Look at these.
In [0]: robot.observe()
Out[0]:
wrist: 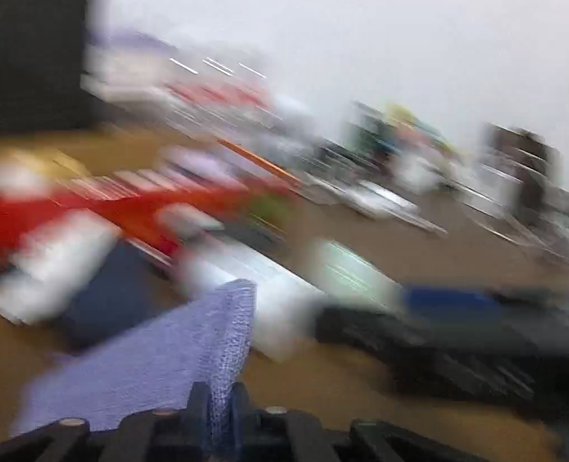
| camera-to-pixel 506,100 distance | 44.2 in |
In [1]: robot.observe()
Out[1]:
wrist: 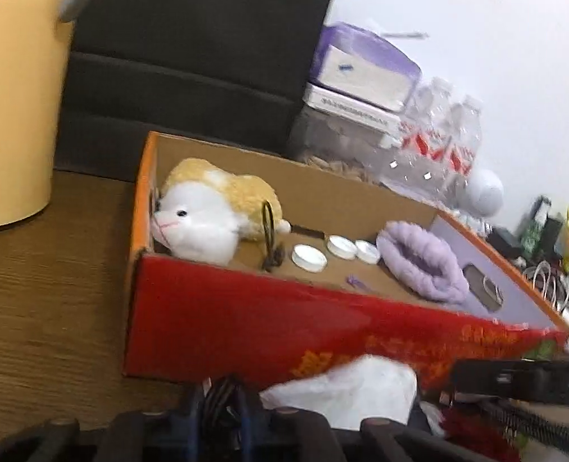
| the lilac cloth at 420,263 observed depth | 15.3 in |
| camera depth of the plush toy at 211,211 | 11.3 in |
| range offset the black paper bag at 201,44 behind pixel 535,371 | 8.7 in |
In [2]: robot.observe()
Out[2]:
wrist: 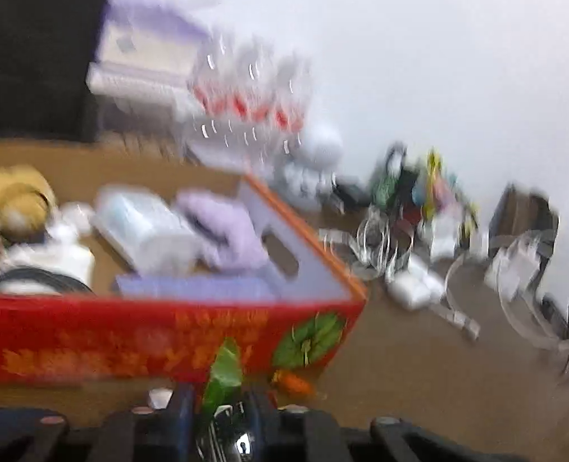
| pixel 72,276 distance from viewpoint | 11.2 in |
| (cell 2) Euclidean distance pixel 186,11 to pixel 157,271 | 14.1 in |
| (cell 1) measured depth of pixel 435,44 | 21.5 in |
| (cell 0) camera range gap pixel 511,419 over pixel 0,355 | 1.5 in |
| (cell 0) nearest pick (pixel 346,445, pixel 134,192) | Pixel 346,445 |
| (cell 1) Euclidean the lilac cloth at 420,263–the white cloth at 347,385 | 9.3 in |
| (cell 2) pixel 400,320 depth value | 17.6 in |
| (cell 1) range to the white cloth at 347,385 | 7.0 in |
